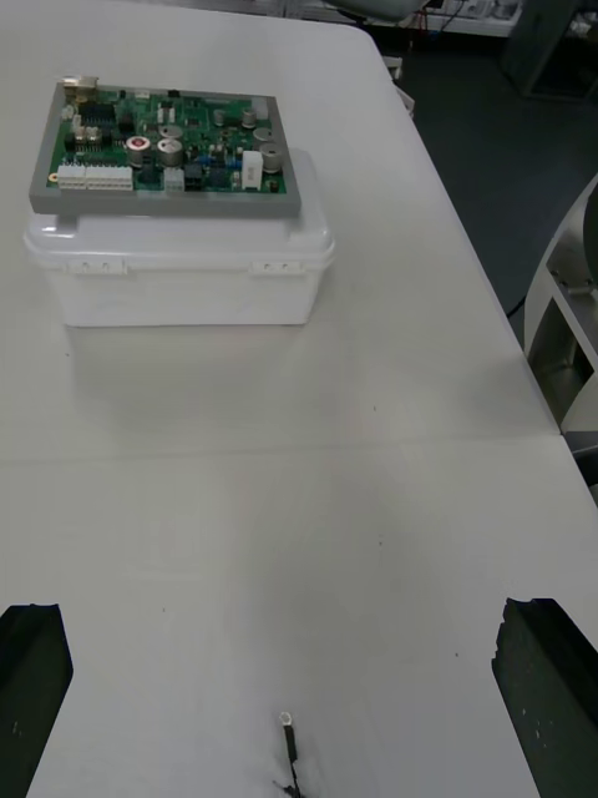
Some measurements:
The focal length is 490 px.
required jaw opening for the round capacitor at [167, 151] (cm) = 2
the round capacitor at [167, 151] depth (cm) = 36
